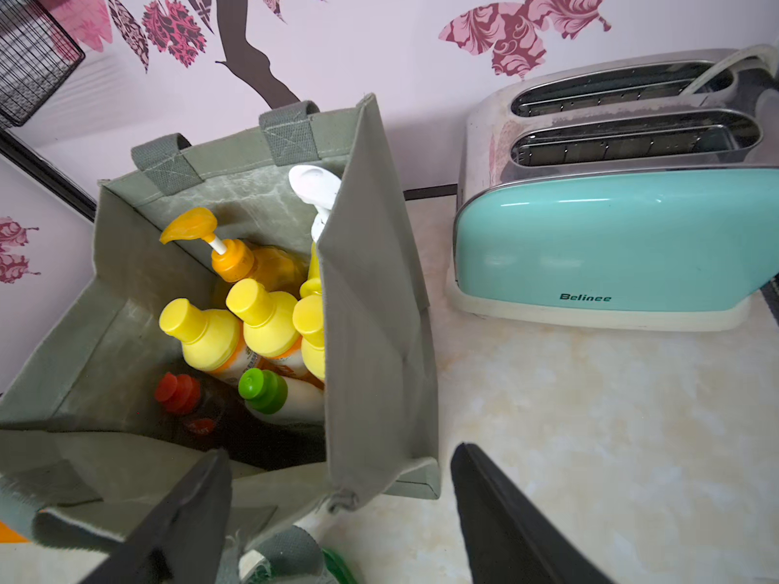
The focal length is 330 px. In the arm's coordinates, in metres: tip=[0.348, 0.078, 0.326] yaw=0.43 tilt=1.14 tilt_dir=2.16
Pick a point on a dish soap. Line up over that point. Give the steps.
Dish soap: at (267, 264)
Spot straight below the gripper: (444, 525)
Error right in the picture ~ -0.120 m
Error up in the picture ~ 0.192 m
Picture right, in the arm's axes = (cos(yaw), sin(yaw)) = (cos(0.43), sin(0.43)) = (0.909, 0.417)
Picture up, in the arm's axes = (-sin(yaw), cos(yaw)) = (-0.417, 0.909)
Move = error right * picture right + error up * picture up = -0.120 * (0.909, 0.417) + 0.192 * (-0.417, 0.909) = (-0.189, 0.124) m
Goal = tip + move = (0.348, 0.078) + (-0.189, 0.124) = (0.159, 0.202) m
Distance to move = sqrt((-0.189)**2 + 0.124**2) = 0.226 m
Lined up already (within 0.02 m)? 0.226 >= 0.02, so no
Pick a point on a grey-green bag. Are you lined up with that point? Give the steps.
Grey-green bag: at (82, 441)
Spot straight below the gripper: (444, 525)
Error right in the picture ~ -0.212 m
Error up in the picture ~ 0.034 m
Picture right, in the arm's axes = (cos(yaw), sin(yaw)) = (cos(0.43), sin(0.43)) = (0.909, 0.417)
Picture up, in the arm's axes = (-sin(yaw), cos(yaw)) = (-0.417, 0.909)
Move = error right * picture right + error up * picture up = -0.212 * (0.909, 0.417) + 0.034 * (-0.417, 0.909) = (-0.207, -0.057) m
Goal = tip + move = (0.348, 0.078) + (-0.207, -0.057) = (0.141, 0.021) m
Distance to move = sqrt((-0.207)**2 + (-0.057)**2) = 0.215 m
Lined up (within 0.02 m)? 0.215 >= 0.02, so no
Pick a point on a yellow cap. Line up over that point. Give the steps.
Yellow cap: at (183, 321)
Spot straight below the gripper: (444, 525)
Error right in the picture ~ -0.162 m
Error up in the picture ~ 0.116 m
Picture right, in the arm's axes = (cos(yaw), sin(yaw)) = (cos(0.43), sin(0.43)) = (0.909, 0.417)
Picture up, in the arm's axes = (-sin(yaw), cos(yaw)) = (-0.417, 0.909)
Move = error right * picture right + error up * picture up = -0.162 * (0.909, 0.417) + 0.116 * (-0.417, 0.909) = (-0.196, 0.038) m
Goal = tip + move = (0.348, 0.078) + (-0.196, 0.038) = (0.152, 0.116) m
Distance to move = sqrt((-0.196)**2 + 0.038**2) = 0.200 m
Lined up already (within 0.02 m)? 0.200 >= 0.02, so no
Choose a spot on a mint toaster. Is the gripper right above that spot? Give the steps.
Mint toaster: at (640, 191)
Spot straight below the gripper: (444, 525)
Error right in the picture ~ 0.189 m
Error up in the picture ~ 0.176 m
Picture right, in the arm's axes = (cos(yaw), sin(yaw)) = (cos(0.43), sin(0.43)) = (0.909, 0.417)
Picture up, in the arm's axes = (-sin(yaw), cos(yaw)) = (-0.417, 0.909)
Move = error right * picture right + error up * picture up = 0.189 * (0.909, 0.417) + 0.176 * (-0.417, 0.909) = (0.098, 0.239) m
Goal = tip + move = (0.348, 0.078) + (0.098, 0.239) = (0.446, 0.317) m
Distance to move = sqrt(0.098**2 + 0.239**2) = 0.258 m
Lined up (within 0.02 m)? 0.258 >= 0.02, so no
